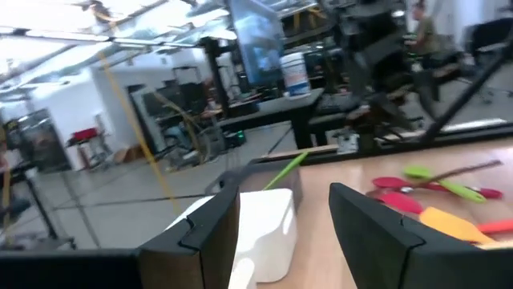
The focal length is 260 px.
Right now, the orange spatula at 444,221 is 32.2 centimeters from the gripper tips.
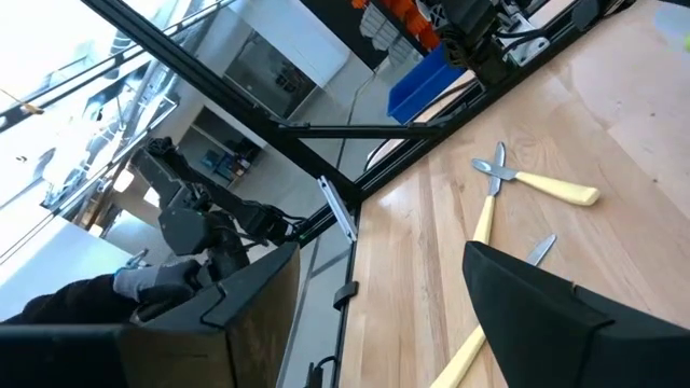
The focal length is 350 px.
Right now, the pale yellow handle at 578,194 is 33.7 centimeters from the gripper tips.
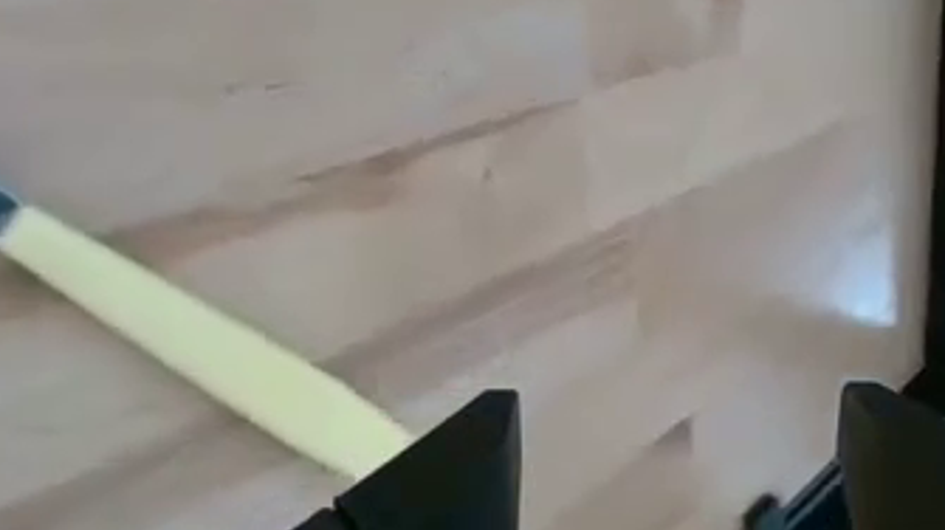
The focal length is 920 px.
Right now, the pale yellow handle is 12.7 centimeters from the gripper tips.
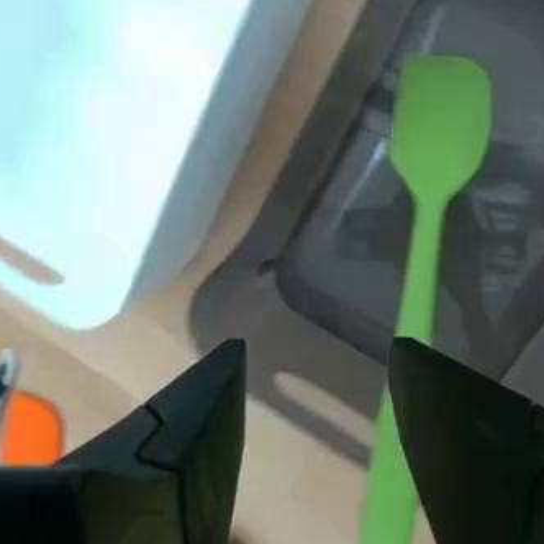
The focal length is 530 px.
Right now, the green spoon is 16.1 centimeters from the gripper tips.
